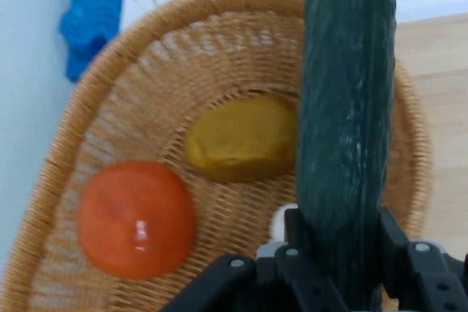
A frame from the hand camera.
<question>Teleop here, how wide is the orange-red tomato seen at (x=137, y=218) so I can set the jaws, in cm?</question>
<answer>8.2 cm</answer>
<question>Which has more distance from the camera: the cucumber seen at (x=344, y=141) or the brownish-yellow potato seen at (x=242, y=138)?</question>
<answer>the brownish-yellow potato</answer>
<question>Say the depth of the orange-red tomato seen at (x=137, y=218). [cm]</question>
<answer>33.0 cm</answer>
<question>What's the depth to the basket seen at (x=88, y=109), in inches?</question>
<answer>14.5 in</answer>
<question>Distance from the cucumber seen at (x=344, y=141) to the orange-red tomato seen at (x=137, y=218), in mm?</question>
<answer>198 mm</answer>
